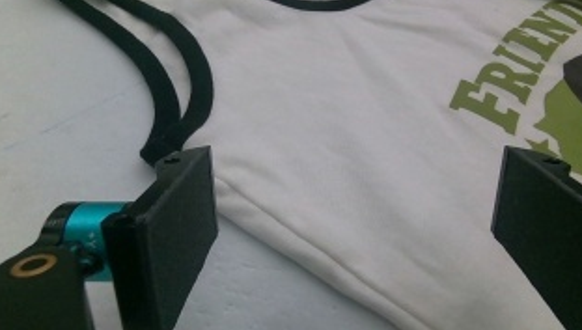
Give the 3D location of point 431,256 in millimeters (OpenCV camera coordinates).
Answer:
(45, 29, 125)

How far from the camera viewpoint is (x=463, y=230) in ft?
0.430

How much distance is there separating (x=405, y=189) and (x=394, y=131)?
29 millimetres

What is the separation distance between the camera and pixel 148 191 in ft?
0.261

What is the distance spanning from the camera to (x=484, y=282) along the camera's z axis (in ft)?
0.390

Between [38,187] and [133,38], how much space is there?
9.0 centimetres

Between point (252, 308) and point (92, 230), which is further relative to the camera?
point (252, 308)

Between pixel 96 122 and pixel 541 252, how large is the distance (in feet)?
0.519

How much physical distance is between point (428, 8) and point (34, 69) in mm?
200

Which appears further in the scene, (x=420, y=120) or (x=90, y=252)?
(x=420, y=120)

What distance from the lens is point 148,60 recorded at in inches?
7.48

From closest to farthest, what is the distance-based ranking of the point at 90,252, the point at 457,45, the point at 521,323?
the point at 90,252, the point at 521,323, the point at 457,45

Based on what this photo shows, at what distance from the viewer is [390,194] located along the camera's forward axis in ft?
0.462

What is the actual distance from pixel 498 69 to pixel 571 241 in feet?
0.454

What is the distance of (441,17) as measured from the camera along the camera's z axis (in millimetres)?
217

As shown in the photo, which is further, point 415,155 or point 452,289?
point 415,155

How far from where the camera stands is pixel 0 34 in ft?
0.674

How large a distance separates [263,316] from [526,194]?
0.075 metres

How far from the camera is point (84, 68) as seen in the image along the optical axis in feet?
0.618

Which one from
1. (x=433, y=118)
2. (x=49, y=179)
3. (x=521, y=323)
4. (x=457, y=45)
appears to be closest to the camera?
(x=521, y=323)

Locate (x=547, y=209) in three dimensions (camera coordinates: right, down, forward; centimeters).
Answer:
(5.2, 0.9, 7.8)

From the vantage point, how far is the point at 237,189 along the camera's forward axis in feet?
0.469

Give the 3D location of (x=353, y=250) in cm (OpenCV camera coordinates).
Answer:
(2.0, 2.7, 12.6)
